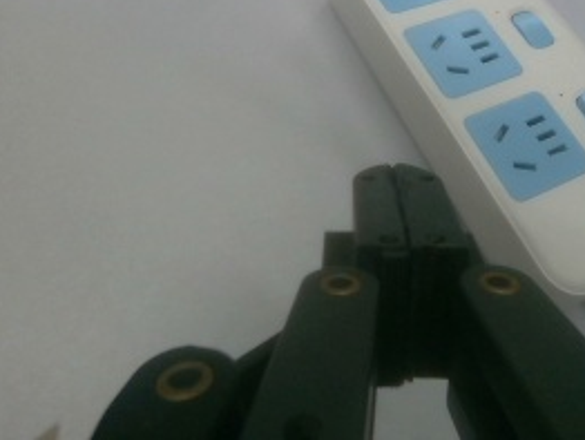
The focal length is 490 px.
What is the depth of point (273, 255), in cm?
16.6
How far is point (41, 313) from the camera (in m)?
0.150
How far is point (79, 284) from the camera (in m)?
0.155
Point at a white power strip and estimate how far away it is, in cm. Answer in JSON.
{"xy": [579, 197], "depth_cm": 15.4}
